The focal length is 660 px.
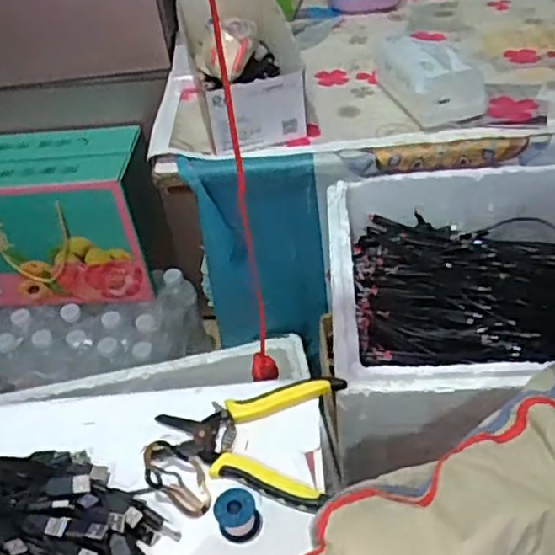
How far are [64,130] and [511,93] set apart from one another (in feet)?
2.20

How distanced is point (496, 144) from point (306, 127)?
233 millimetres

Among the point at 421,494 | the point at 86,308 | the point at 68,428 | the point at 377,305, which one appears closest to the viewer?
the point at 421,494

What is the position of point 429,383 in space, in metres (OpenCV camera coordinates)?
(0.137, 0.095, 0.591)

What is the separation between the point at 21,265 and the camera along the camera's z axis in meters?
1.05

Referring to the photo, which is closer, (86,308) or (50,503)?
(50,503)

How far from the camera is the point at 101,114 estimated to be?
3.419 feet

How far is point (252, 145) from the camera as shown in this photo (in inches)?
32.09

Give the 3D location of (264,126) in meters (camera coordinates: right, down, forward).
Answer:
(-0.015, -0.182, 0.804)

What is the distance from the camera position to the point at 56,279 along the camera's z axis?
105.5 centimetres

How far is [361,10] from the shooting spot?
1.08 m

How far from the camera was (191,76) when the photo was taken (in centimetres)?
92.3

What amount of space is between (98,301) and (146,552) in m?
0.67

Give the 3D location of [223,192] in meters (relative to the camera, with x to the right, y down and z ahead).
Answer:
(-0.066, -0.105, 0.822)

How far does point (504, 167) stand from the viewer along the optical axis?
2.666 feet

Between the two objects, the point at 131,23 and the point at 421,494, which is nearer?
the point at 421,494

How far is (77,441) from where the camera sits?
1.850 feet

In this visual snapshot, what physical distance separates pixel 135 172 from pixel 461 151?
517 millimetres

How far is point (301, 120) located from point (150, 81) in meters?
0.28

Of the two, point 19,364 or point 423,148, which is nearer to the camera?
point 423,148

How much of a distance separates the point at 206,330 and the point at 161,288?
196 mm

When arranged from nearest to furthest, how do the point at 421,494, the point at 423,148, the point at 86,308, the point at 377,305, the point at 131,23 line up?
1. the point at 421,494
2. the point at 377,305
3. the point at 423,148
4. the point at 131,23
5. the point at 86,308

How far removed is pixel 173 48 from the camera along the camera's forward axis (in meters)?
0.99
